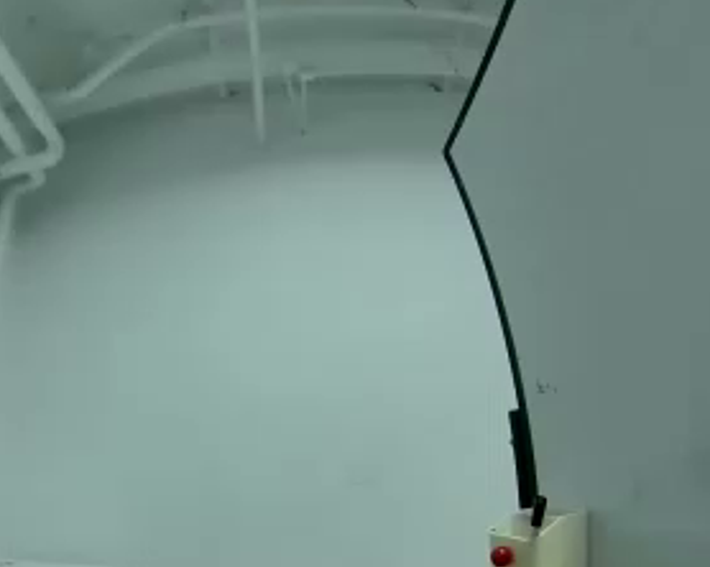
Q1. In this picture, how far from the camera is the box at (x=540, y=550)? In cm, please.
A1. Roughly 49.5 cm.

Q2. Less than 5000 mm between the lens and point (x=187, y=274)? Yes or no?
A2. Yes.

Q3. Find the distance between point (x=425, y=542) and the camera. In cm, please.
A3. Roughly 156.5 cm.

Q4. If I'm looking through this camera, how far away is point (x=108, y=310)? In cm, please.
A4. Roughly 177.2 cm.

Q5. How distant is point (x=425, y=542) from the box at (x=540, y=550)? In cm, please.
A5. Roughly 131.8 cm.

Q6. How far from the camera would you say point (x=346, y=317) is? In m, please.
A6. Roughly 2.005 m.

